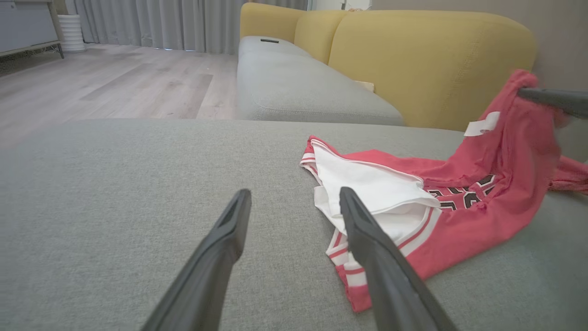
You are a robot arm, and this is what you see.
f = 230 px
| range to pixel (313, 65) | 115.8 cm. |
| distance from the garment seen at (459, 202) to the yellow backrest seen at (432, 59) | 65.4 cm. |
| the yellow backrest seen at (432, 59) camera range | 72.5 cm. |
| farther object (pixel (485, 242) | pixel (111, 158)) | Pixel (111, 158). |
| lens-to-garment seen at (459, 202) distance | 28.6 cm. |
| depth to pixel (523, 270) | 23.5 cm. |
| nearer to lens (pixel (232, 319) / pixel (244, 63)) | Pixel (232, 319). |
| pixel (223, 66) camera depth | 260.9 cm. |
